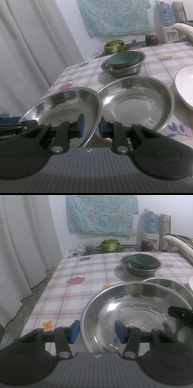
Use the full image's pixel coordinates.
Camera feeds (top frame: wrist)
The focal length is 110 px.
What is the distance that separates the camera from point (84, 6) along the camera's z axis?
1.618m

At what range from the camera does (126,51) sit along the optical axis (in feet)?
1.301

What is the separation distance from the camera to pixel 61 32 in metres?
1.560

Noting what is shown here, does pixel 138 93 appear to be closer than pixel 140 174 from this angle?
No

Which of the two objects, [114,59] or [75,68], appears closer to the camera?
[114,59]

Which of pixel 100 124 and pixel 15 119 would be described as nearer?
pixel 100 124

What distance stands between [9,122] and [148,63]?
46.9 cm

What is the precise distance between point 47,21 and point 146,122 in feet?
6.336

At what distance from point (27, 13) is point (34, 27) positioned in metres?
0.274

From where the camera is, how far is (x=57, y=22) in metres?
1.445

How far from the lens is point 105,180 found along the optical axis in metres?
0.037

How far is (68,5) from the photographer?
56.89 inches

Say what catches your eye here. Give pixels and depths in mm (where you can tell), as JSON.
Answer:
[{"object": "dark green bowl", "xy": [124, 59]}, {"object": "smaller steel bowl", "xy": [125, 71], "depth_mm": 328}, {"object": "white plate", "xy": [189, 86]}]

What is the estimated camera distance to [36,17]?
1.183 meters

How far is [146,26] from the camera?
62.33 inches

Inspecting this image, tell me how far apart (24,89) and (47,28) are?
41.52 inches

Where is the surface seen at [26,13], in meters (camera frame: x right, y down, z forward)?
(-0.987, -1.181, 0.993)

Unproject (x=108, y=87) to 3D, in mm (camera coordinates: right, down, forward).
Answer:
(33, -26, 305)
